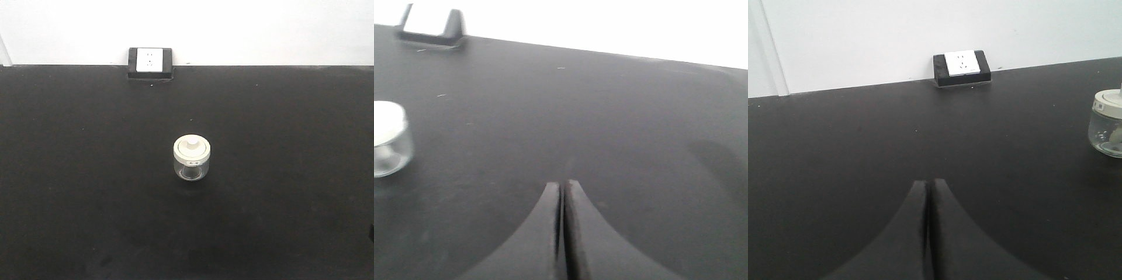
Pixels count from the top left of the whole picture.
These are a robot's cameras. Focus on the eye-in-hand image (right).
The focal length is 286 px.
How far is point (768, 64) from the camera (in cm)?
79.4
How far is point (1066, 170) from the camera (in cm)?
39.5
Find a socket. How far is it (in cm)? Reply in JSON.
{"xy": [962, 66], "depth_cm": 78.7}
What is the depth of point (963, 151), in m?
0.463
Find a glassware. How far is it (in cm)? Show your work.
Pixel: (1108, 122)
Endpoints: (1105, 90), (1105, 154)
Size in pixels = 154 − 90 = 64 px
Actual size ≈ 9.1 cm
Distance = focal length × actual size ÷ size in pixels = 286 × 9.1 ÷ 64 = 40.7 cm
